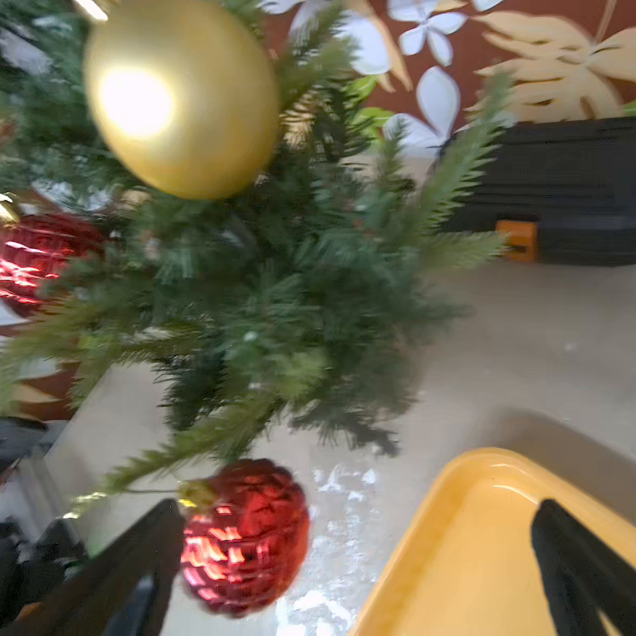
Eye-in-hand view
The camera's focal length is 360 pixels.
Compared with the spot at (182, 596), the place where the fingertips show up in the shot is higher.
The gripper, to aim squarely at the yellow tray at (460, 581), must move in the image down.
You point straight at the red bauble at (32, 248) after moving 5.9 inches left and 1.6 inches up.
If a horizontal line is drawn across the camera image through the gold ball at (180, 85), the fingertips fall below it.
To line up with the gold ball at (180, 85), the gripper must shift left.
